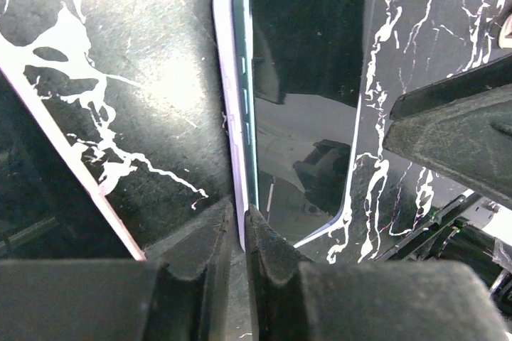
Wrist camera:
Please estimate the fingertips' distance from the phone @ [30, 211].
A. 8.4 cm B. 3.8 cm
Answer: A.
